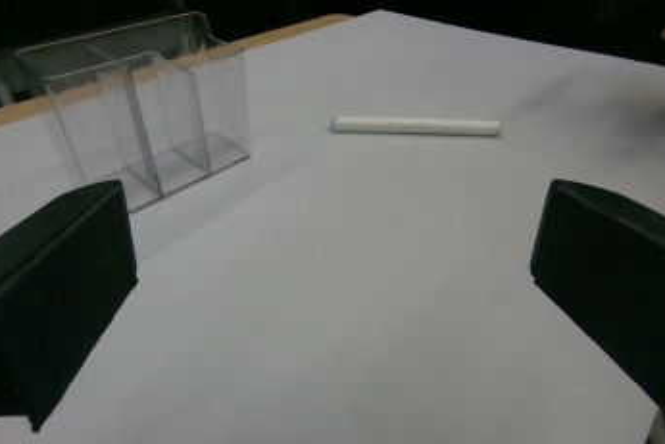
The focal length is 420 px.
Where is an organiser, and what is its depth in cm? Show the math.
Position in the image: (141, 85)
Edge pixels: (54, 141), (243, 55)
Apparent span = √((243 - 54)² + (141 - 55)²) = 208 px
Physical span ≈ 13.4 cm
Depth = focal length × physical span / apparent span = 420 × 13.4 / 208 = 27.1 cm
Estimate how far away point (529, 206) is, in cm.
28.8
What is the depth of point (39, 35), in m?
1.871
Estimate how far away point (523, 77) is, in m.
0.475
